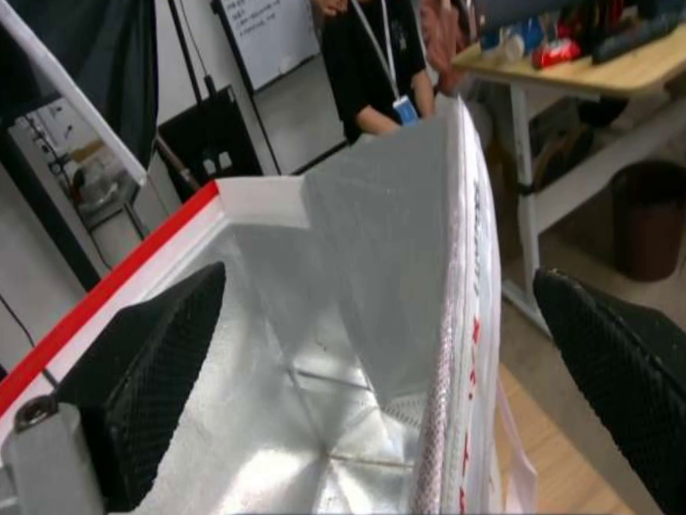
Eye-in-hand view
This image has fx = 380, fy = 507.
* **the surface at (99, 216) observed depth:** 1.472 m
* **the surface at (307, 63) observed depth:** 2.387 m
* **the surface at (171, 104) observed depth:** 2.288 m
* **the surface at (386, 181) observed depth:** 0.229 m
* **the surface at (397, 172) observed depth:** 0.224 m
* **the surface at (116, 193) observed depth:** 1.533 m
